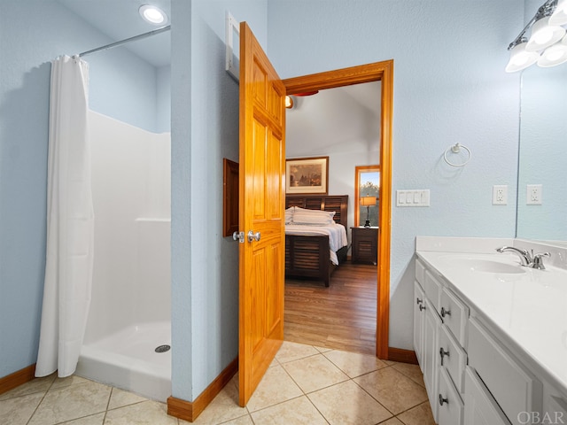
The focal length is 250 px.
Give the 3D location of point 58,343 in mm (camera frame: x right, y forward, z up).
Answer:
(-1359, 1489, -796)

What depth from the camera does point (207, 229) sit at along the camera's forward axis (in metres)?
1.33

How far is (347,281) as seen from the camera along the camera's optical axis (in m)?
3.79

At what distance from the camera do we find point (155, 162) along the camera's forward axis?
2.24 meters

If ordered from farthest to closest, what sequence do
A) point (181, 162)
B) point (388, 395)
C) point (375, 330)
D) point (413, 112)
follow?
point (375, 330) → point (413, 112) → point (388, 395) → point (181, 162)

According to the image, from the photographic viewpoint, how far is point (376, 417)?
1.26 meters

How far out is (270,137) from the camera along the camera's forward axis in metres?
1.70

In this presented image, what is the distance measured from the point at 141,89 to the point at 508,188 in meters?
3.14

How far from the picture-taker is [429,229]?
1718 mm

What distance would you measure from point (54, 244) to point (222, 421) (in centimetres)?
142

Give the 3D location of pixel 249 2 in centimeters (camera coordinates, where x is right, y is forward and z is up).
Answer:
(-24, 173, 148)

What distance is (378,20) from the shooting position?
1771mm

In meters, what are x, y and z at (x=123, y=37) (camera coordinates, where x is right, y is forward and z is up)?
(-1.38, 2.12, 1.51)

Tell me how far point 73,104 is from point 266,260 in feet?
5.15

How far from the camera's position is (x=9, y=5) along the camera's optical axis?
1.42 metres

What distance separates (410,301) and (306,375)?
34.7 inches

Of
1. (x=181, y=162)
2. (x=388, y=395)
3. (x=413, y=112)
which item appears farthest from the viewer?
(x=413, y=112)

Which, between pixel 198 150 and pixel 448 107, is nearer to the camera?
pixel 198 150

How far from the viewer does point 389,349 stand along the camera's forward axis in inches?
70.2

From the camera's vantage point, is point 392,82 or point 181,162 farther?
point 392,82

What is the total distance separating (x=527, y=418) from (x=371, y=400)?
1.12m

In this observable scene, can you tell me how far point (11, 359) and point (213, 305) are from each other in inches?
48.7

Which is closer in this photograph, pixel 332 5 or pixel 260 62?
pixel 260 62
